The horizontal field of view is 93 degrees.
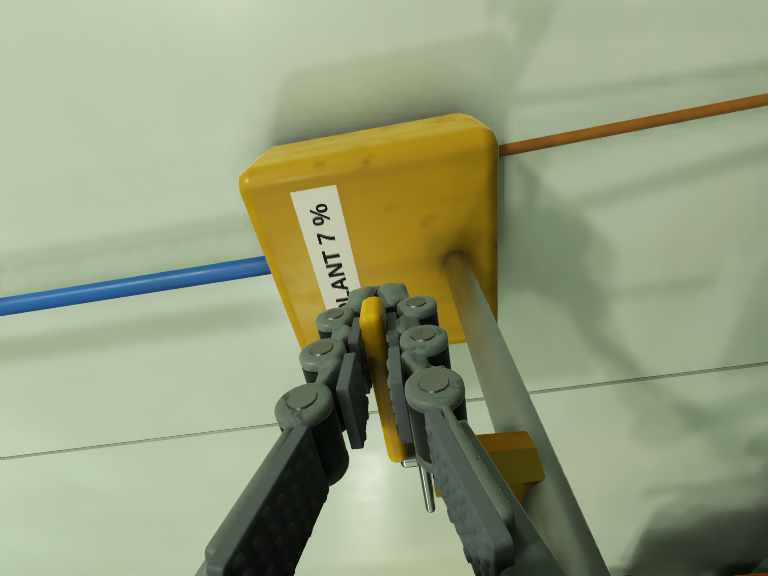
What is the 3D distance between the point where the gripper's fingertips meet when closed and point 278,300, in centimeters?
31.8

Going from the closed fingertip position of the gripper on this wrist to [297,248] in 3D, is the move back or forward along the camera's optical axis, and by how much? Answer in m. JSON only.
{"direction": "forward", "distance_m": 0.144}

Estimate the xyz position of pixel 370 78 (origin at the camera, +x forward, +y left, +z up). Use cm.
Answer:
(31.6, 1.2, 18.3)

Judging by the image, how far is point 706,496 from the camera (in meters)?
0.710

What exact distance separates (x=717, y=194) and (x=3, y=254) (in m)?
0.773

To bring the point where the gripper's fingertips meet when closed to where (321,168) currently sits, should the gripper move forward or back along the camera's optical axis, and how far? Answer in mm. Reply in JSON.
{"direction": "forward", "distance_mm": 113}

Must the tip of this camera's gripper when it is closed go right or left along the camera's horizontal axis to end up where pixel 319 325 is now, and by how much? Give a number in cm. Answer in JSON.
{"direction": "left", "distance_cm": 2.2}

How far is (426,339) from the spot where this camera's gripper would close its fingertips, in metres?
0.043

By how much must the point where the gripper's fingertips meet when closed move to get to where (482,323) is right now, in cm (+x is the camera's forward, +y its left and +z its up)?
(6.7, -6.0, -0.6)

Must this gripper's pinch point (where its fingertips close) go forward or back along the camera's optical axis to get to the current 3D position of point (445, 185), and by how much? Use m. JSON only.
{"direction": "forward", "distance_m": 0.118}

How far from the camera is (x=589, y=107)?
332 millimetres

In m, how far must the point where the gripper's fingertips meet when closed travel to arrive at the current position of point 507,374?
0.076

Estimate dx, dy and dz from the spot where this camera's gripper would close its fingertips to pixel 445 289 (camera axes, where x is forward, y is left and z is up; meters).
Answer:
(0.168, -0.055, 0.014)

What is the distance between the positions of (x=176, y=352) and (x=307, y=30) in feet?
1.349

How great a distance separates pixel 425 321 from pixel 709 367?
1.976 feet

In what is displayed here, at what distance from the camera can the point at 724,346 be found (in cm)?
49.5

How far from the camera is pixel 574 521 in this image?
125 mm

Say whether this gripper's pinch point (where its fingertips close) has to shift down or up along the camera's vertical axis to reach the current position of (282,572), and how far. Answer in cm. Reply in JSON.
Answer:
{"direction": "down", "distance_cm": 4.2}

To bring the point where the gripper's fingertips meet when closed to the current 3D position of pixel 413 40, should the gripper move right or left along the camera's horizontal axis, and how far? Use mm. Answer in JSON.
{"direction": "right", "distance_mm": 26}

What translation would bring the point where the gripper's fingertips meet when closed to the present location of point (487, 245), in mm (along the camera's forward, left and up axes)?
(147, -86, 50)
